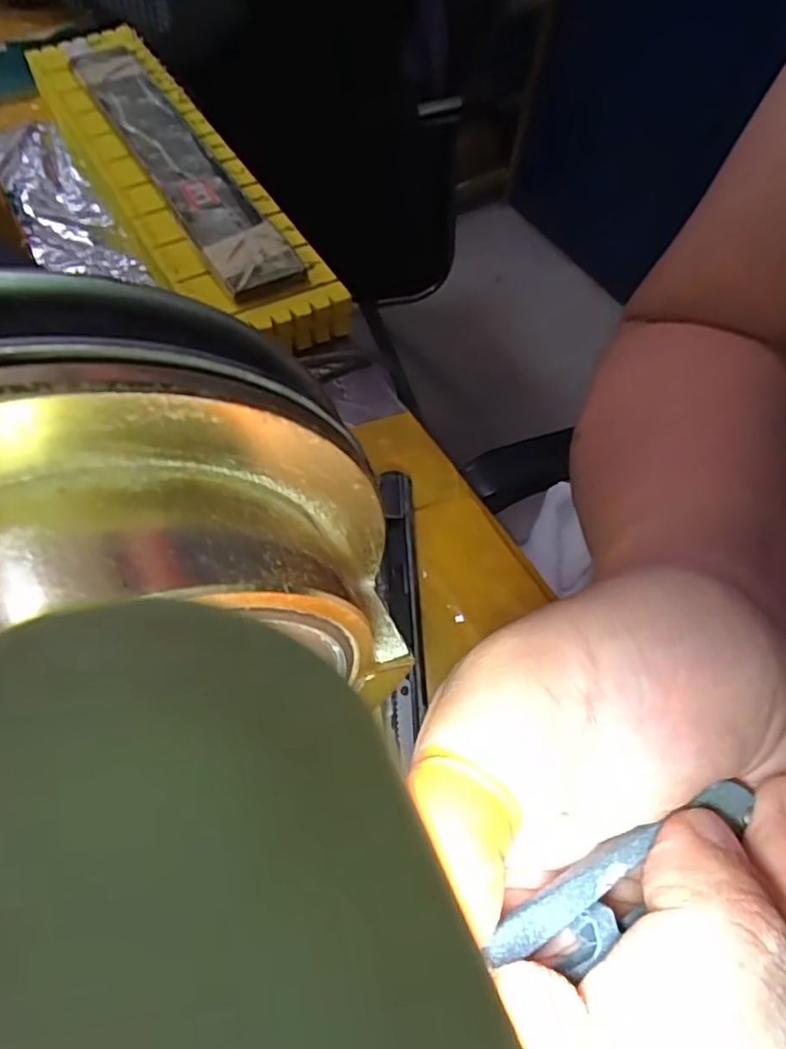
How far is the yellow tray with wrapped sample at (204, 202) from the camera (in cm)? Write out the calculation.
Opposite edges: (51, 45), (303, 352)
Real size ≈ 25.2 cm
Size in the image = √((303 − 51)² + (352 − 45)²) = 397 px
Focal length ≈ 650 px
Distance = focal length × real size / size in the image = 650 × 25.2 / 397 = 41.3 cm
